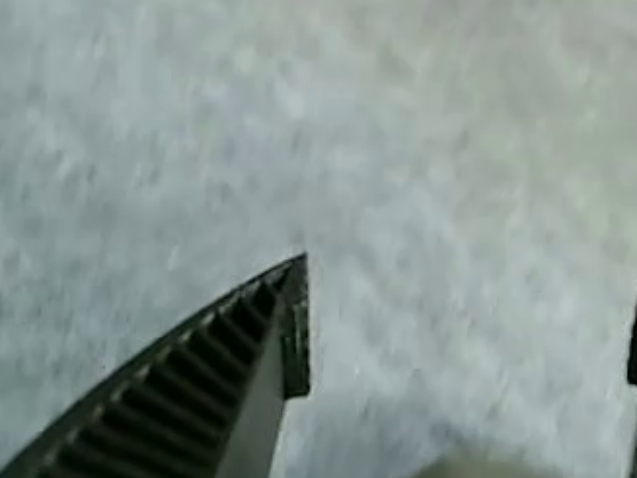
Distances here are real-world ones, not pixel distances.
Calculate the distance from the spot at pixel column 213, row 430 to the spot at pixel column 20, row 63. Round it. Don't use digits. twenty-one centimetres
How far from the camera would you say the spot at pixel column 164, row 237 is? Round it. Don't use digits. twenty-six centimetres
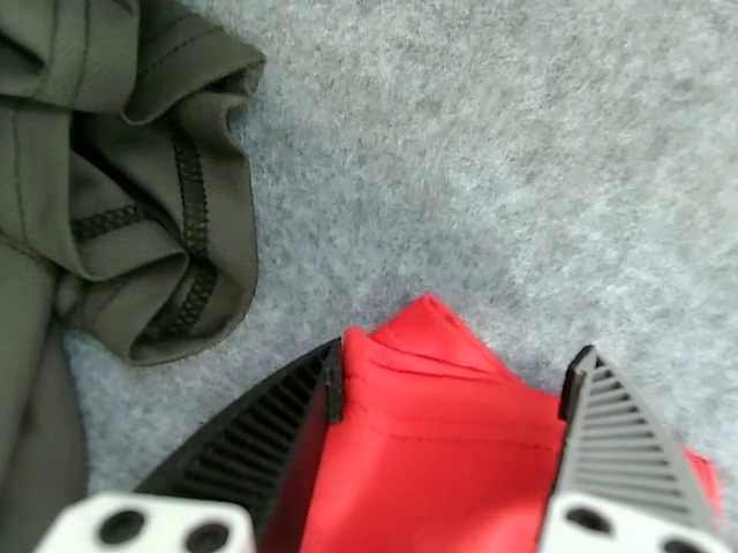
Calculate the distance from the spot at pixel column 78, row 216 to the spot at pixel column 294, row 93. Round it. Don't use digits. six centimetres
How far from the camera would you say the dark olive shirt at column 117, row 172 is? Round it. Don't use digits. thirteen centimetres
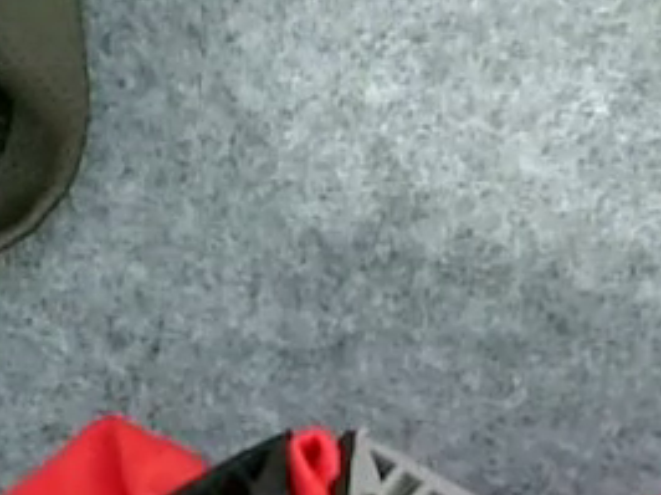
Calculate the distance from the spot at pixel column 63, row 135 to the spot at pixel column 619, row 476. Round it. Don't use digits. nine centimetres
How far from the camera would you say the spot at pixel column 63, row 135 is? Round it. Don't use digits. fifteen centimetres
